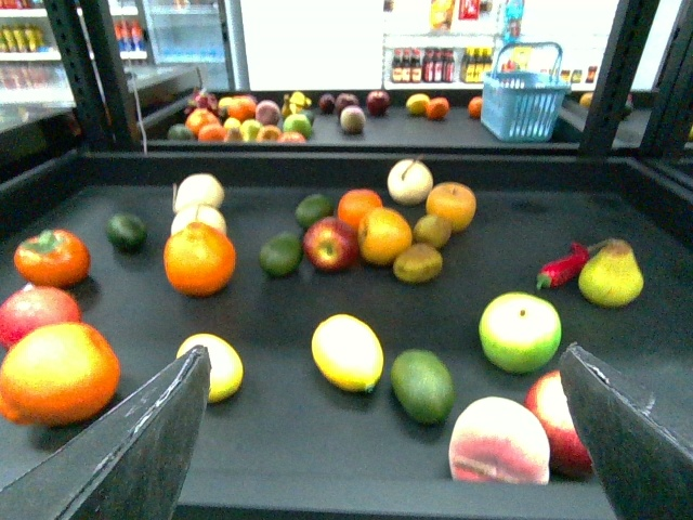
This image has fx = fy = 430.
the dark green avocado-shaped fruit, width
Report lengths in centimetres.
5.9 centimeters.
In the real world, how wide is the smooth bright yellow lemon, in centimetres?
7.7 centimeters.
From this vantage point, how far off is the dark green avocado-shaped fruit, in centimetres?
41.6 centimeters.
